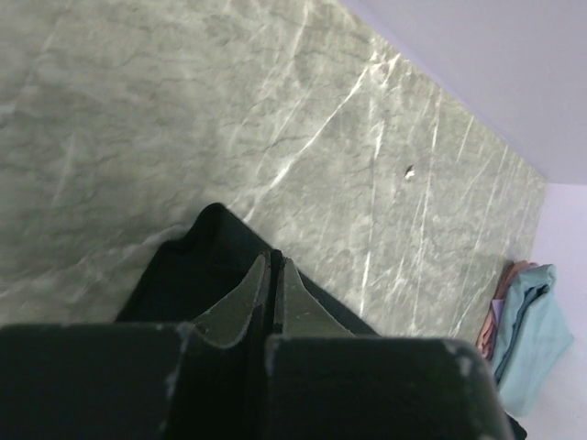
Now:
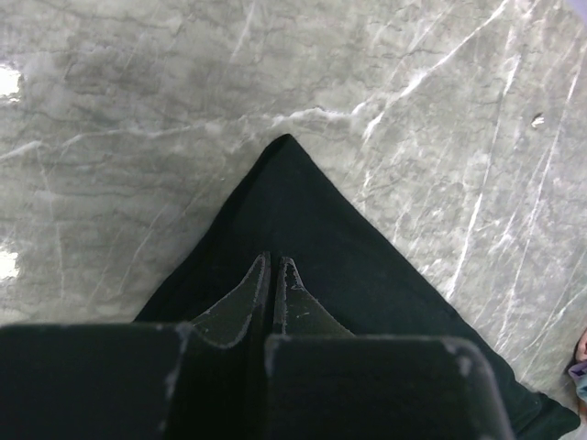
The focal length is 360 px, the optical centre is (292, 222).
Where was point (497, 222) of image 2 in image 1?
[388, 271]
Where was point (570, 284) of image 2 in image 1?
[461, 300]
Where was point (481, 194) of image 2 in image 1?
[368, 252]
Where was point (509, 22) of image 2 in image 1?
[368, 94]
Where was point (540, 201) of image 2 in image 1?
[424, 240]
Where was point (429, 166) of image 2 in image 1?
[312, 244]
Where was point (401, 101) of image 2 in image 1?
[271, 192]
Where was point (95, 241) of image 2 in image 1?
out of view
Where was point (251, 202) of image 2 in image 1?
hidden
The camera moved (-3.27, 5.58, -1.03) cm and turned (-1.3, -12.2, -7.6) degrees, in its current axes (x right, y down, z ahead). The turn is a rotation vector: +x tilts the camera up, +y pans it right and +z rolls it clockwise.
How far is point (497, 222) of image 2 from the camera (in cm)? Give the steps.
Match in image 1: (388, 271)
Lens distortion: small
Without the rotation = (388, 271) rotated by (1.3, 12.2, 7.6) degrees = (468, 285)
Shift in y = 285 − 222 = 63 px
Pixels from centre = 285 − 222 = 63 px
Depth = (focal length × move down − pixels from centre × move ahead) ÷ shift = (360 × 5.58 − 63 × (-1.03)) ÷ 63 = (2008.8 − (-64.89)) ÷ 63 = 2073.69 ÷ 63 = 32.9 cm
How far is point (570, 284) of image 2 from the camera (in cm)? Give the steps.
Match in image 1: (461, 300)
Lens distortion: small
Without the rotation = (461, 300) rotated by (1.3, 12.2, 7.6) degrees = (551, 331)
Shift in y = 331 − 284 = 47 px
Pixels from centre = 331 − 222 = 109 px
Depth = (focal length × move down − pixels from centre × move ahead) ÷ shift = (360 × 5.58 − 109 × (-1.03)) ÷ 47 = (2008.8 − (-112.27)) ÷ 47 = 2121.07 ÷ 47 = 45.1 cm
